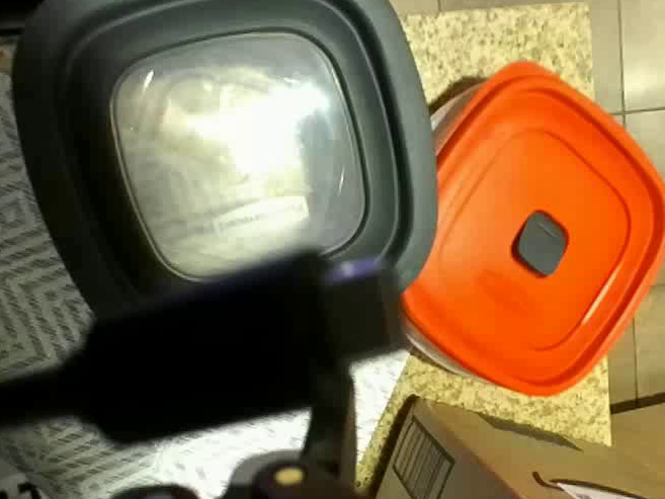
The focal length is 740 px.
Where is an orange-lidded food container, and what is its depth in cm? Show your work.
Pixel: (523, 297)
Edge pixels: (486, 379), (585, 97)
Size in the image = √((585 − 486)² + (379 − 97)²) = 299 px
Actual size ≈ 16.7 cm
Depth = focal length × actual size ÷ size in the image = 740 × 16.7 ÷ 299 = 41.3 cm
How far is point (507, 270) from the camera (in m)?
0.422
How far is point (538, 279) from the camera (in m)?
0.431
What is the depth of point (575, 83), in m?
0.477
